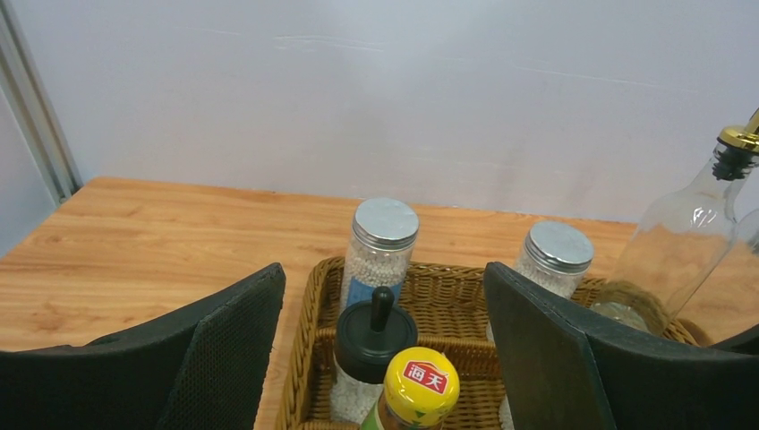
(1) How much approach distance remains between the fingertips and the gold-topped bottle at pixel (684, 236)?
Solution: About 11.7 centimeters
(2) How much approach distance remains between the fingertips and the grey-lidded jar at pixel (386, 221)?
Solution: About 12.8 centimeters
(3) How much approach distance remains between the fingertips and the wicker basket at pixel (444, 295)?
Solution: About 14.1 centimeters
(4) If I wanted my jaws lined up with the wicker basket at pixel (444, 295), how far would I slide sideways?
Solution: Right: 6.6 centimeters
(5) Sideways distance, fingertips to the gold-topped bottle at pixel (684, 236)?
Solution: Right: 24.8 centimeters
